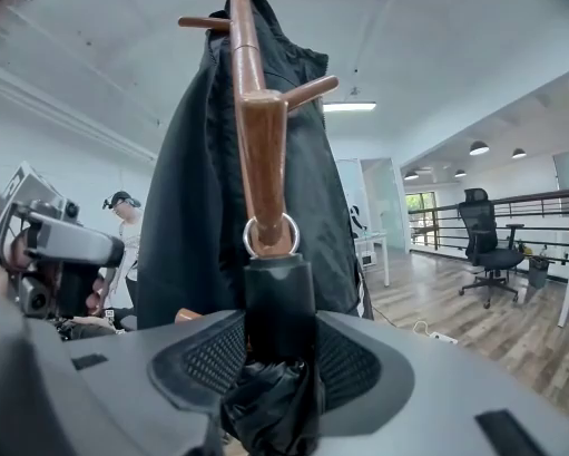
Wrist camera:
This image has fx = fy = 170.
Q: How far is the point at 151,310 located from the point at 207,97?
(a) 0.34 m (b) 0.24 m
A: b
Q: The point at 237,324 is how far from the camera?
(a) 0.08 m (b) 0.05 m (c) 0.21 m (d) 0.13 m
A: a
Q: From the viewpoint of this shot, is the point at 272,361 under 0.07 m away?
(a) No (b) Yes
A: a
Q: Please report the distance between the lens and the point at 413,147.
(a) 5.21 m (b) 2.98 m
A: b
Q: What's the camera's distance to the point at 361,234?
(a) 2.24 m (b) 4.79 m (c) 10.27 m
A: a
